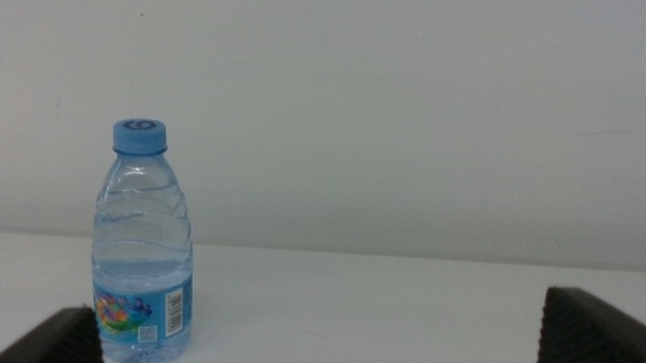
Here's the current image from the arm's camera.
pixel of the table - x=384, y=344
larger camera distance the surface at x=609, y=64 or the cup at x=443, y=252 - no cup in view
